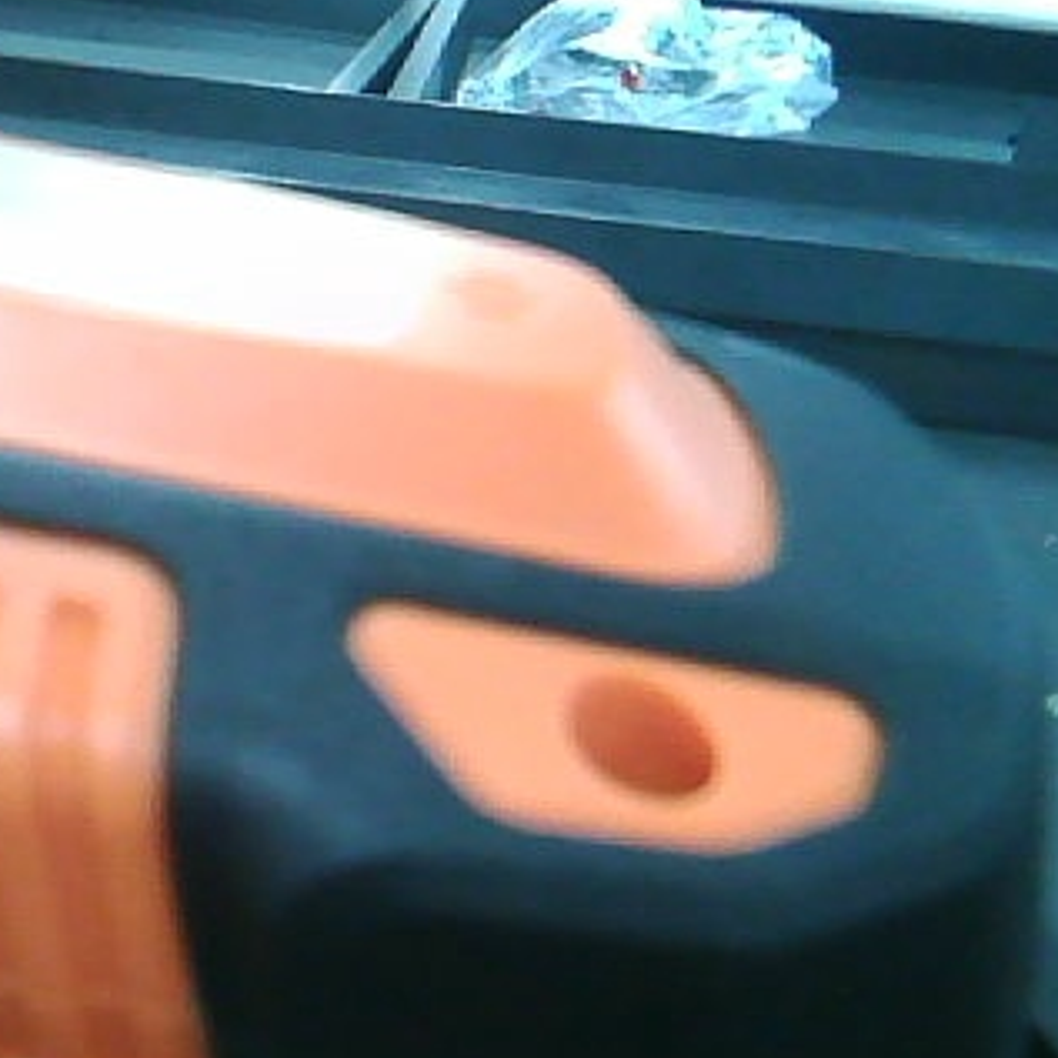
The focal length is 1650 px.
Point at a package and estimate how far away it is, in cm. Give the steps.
Position in the image: (632, 48)
Edges: (513, 33), (828, 70)
Size in pixels = √((828 - 513)² + (70 - 33)²) = 317 px
Real size ≈ 27.9 cm
Depth = focal length × real size / size in pixels = 1650 × 27.9 / 317 = 145.2 cm
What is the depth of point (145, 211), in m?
0.091
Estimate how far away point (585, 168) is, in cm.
98.2
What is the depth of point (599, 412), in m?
0.074
